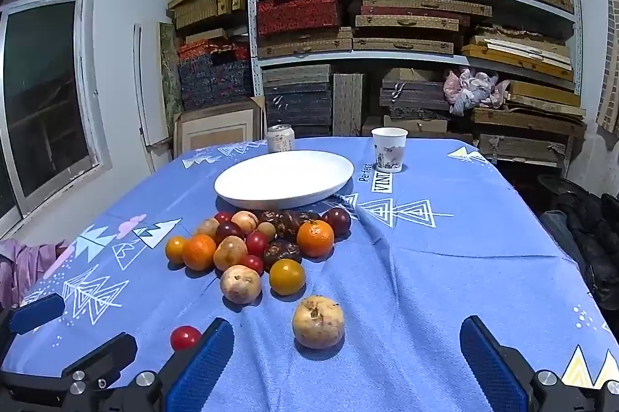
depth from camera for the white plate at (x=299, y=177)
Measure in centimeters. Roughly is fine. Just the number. 55
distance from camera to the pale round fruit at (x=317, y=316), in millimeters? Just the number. 225
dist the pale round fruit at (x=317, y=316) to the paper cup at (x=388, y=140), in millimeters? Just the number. 409
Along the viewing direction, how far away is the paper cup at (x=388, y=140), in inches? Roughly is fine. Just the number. 21
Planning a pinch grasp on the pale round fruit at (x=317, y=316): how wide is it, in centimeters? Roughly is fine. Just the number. 4
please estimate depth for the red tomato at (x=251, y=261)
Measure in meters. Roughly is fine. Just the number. 0.30
